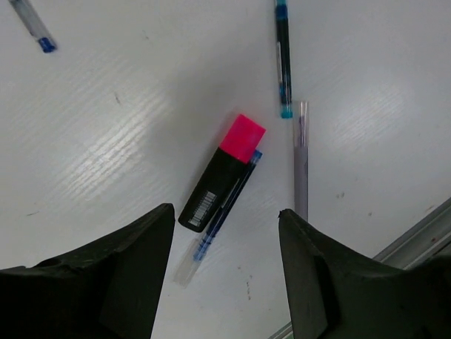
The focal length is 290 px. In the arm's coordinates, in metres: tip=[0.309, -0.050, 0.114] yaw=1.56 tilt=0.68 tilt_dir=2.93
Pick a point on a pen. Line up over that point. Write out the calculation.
Pen: pixel (196, 252)
Going straight down, the gripper lands at: (212, 177)
Gap right in the image ≈ -0.014 m
Gap up in the image ≈ -0.070 m
Image right, in the arm's axes = (cos(yaw), sin(yaw)) = (cos(1.56), sin(1.56)) = (0.011, 1.000)
Image up, in the arm's axes = (-sin(yaw), cos(yaw)) = (-1.000, 0.011)
Move = gap right * image right + gap up * image up = -0.014 * (0.011, 1.000) + (-0.070) * (-1.000, 0.011) = (0.070, -0.015) m
Target = tip + move = (0.309, -0.050) + (0.070, -0.015) = (0.379, -0.065) m
Length of the move = sqrt(0.070^2 + (-0.015)^2) = 0.072 m
Lined up before the move (within 0.02 m)? 0.072 >= 0.02, so no
